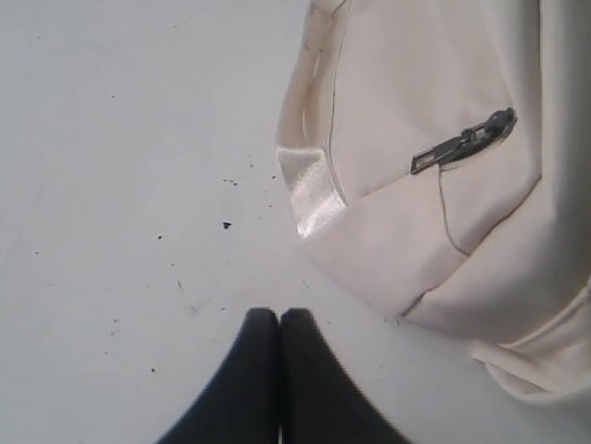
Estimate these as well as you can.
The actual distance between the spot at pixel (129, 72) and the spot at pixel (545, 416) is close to 0.303 metres.
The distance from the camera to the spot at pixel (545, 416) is 0.221 metres.
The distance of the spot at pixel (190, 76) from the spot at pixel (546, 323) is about 0.262 metres.
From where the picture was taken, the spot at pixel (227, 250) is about 0.282 metres away.
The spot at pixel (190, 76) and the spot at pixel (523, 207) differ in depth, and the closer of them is the spot at pixel (523, 207).
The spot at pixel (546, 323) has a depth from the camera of 0.184 metres.
